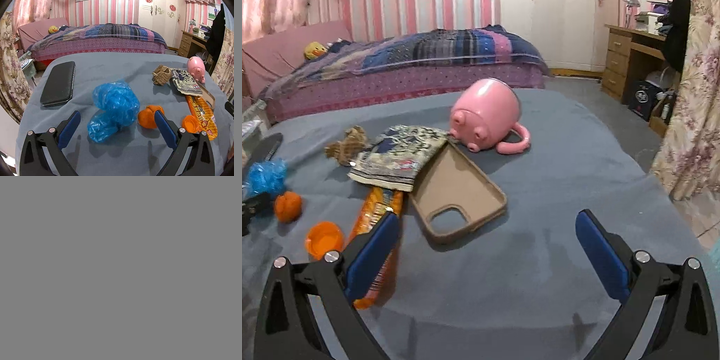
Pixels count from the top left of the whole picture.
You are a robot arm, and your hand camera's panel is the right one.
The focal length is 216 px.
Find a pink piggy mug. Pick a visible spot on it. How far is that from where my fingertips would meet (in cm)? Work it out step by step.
Where the fingertips would meet: at (488, 207), depth ≈ 12.9 cm
Pink piggy mug: at (486, 117), depth ≈ 24.0 cm
Forward = object depth − fingertip depth = 24.0 − 12.9 = 11.1 cm
Right of the fingertips ≈ -0.1 cm
Down from the fingertips ≈ -7.0 cm
Distance = √(forward² + right² + down²) = √(11.1² + (-0.1)² + (-7.0)²) = 13.1 cm
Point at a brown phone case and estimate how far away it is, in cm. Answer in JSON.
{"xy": [458, 195], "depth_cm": 20.4}
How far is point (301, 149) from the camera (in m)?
0.263
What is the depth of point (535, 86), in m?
1.095
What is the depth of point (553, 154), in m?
0.256
